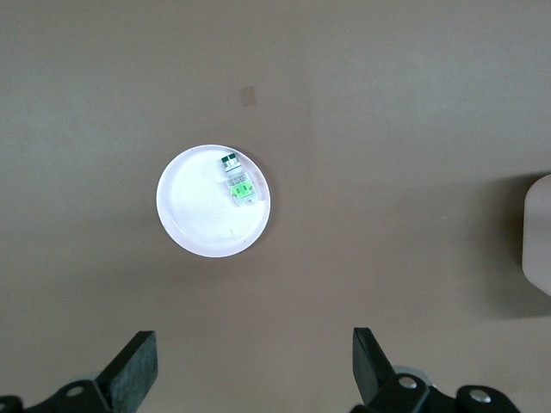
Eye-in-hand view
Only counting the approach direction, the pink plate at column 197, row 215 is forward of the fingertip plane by 39.8 centimetres.
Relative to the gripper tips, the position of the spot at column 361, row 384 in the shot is lower.
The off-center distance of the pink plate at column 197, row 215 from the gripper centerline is 12.6 centimetres left.
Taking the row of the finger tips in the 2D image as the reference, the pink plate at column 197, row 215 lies above it.
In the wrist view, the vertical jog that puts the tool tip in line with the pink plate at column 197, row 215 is 1.9 centimetres up.
